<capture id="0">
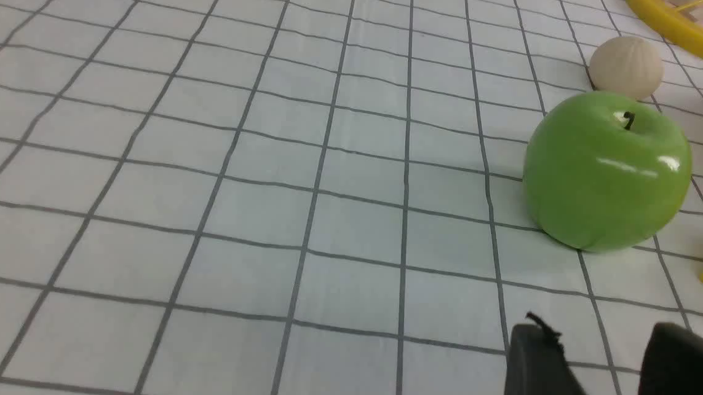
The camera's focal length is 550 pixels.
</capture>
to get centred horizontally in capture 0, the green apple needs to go left.
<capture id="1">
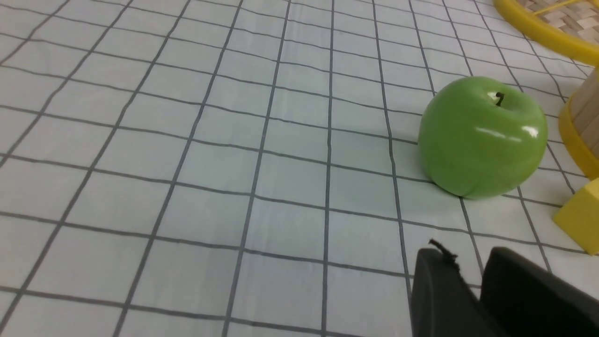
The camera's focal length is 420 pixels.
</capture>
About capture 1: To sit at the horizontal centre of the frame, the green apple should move left.
